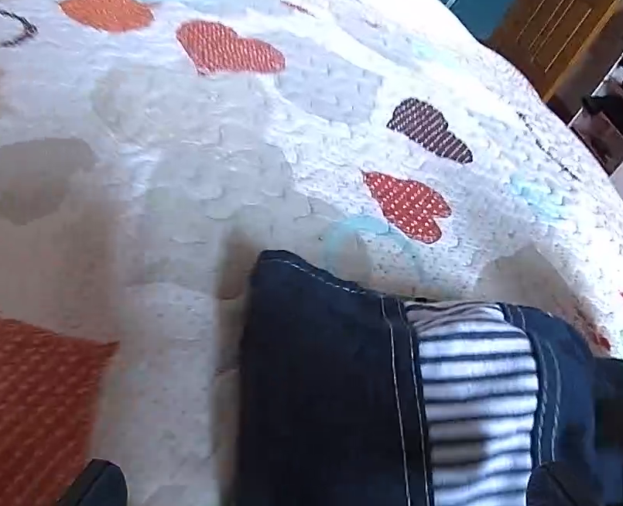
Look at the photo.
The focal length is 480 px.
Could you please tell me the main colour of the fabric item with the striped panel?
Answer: Dark navy blue
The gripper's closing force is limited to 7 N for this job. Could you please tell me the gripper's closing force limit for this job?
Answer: The closing force limit is 7 N.
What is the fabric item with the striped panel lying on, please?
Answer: It is lying on a bedspread patterned with hearts.
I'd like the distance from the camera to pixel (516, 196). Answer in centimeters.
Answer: 35
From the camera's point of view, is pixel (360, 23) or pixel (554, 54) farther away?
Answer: pixel (554, 54)
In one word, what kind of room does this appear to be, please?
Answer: Bedroom
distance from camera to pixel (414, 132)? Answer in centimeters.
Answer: 35
